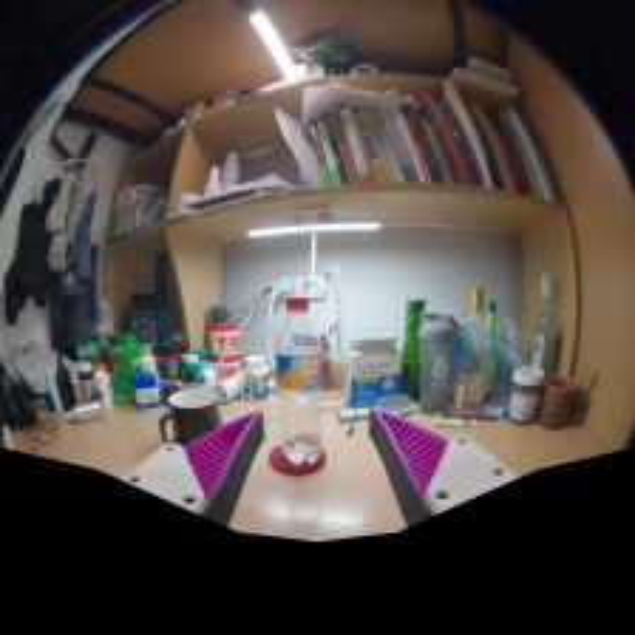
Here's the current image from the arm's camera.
Operator: Tell me if the spot at pixel x=293, y=333 is farther away than the spot at pixel x=429, y=154.
Robot: No.
Operator: Say which is more distant from the camera: the black mug at x=191, y=415 or the light wooden desk at x=313, y=506.
Robot: The black mug.
Operator: For this image, determine the depth of the round red coaster at x=299, y=469.
Robot: 0.314 m.
Operator: I want to know how far the spot at pixel x=185, y=316 is from the camera.
Robot: 0.653 m.
Operator: How far does the spot at pixel x=474, y=301 lie from the point of view of this shot?
Robot: 0.466 m.
